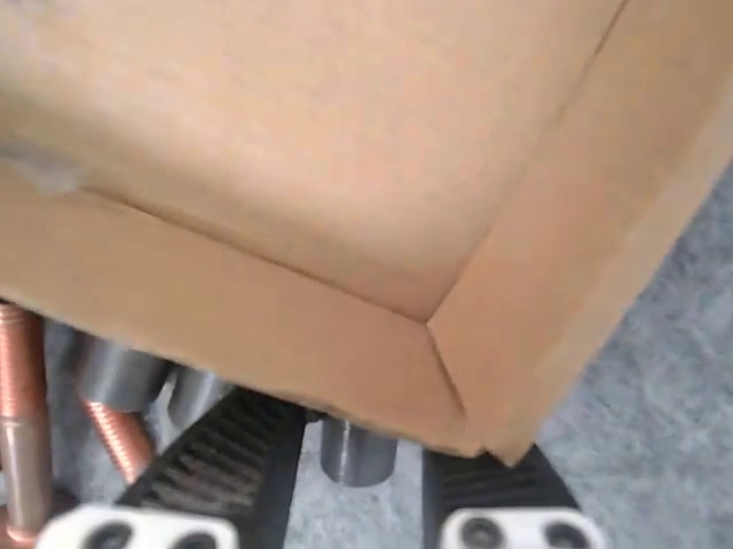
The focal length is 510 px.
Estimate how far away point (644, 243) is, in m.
0.07
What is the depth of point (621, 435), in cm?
12.0
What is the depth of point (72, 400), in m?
0.12
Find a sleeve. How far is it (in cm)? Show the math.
Location: (357, 459)
Endpoints: (320, 445), (393, 469)
Span in pixels = sqrt((393 - 320)**2 + (469 - 445)**2) = 77 px
Actual span ~ 1.8 cm
Distance = focal length * actual span / span in pixels = 510 * 1.8 / 77 = 11.9 cm
